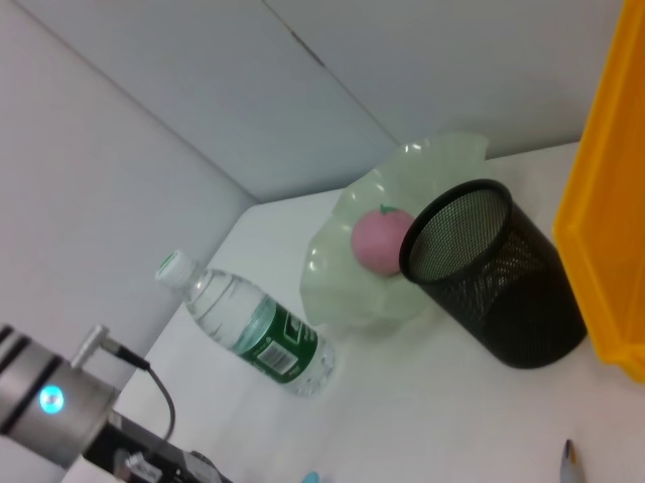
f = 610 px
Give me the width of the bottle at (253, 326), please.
Maybe 58 millimetres.

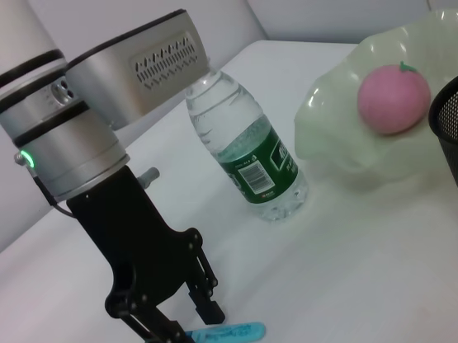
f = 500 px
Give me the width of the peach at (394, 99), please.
Maybe 65 millimetres.

